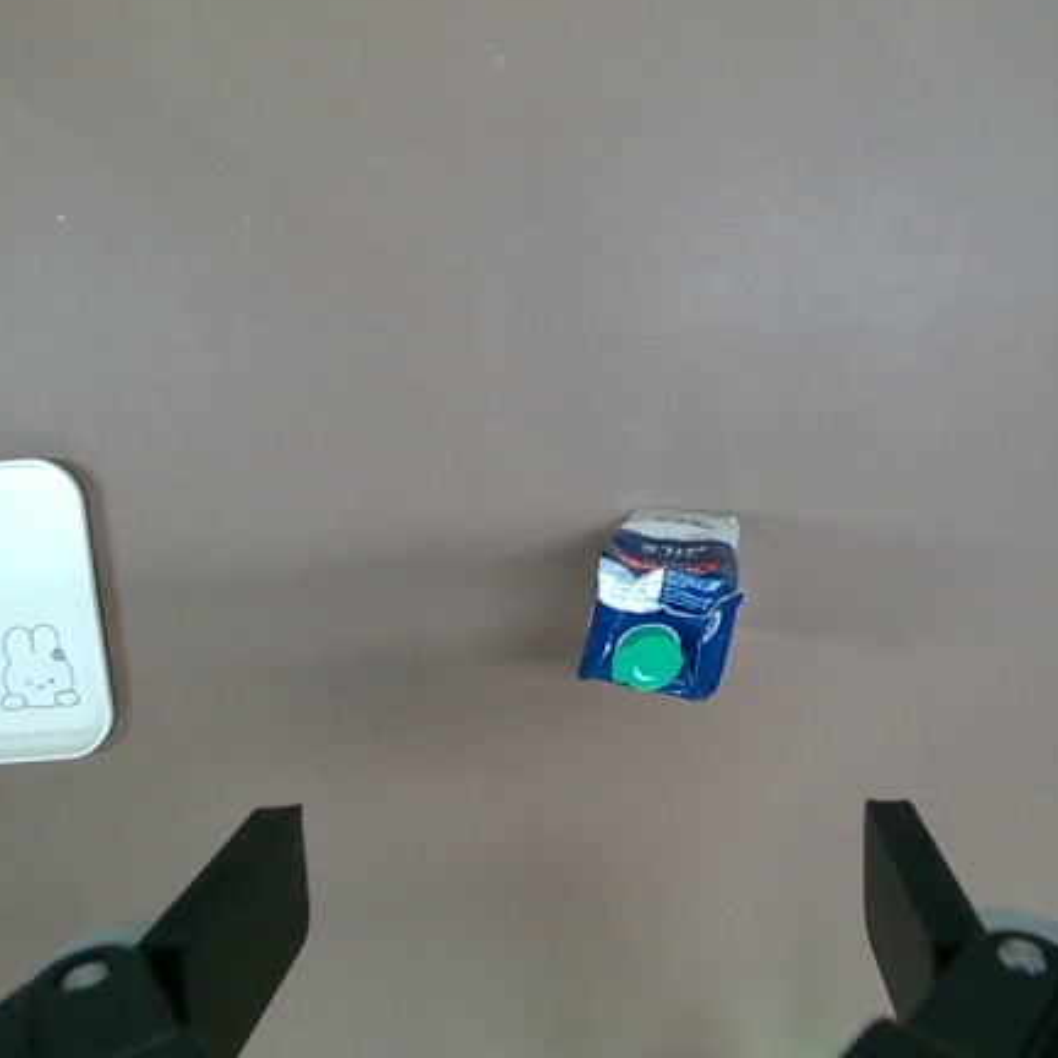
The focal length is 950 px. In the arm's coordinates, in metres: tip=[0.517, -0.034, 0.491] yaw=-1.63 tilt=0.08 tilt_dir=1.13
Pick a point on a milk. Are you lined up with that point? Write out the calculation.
Milk: at (664, 620)
Spot straight below the gripper: (678, 498)
Gap right in the picture ≈ -0.001 m
Gap up in the picture ≈ -0.038 m
Picture right, in the arm's axes = (cos(yaw), sin(yaw)) = (cos(-1.63), sin(-1.63)) = (-0.059, -0.998)
Picture up, in the arm's axes = (-sin(yaw), cos(yaw)) = (0.998, -0.059)
Move = gap right × picture right + gap up × picture up = -0.001 × (-0.059, -0.998) + (-0.038) × (0.998, -0.059) = (-0.038, 0.003) m
New position = tip + move = (0.517, -0.034) + (-0.038, 0.003) = (0.479, -0.031) m
Length of the move = √((-0.038)² + 0.003²) = 0.038 m
Lined up (within 0.02 m)? 0.038 ≥ 0.02, so no
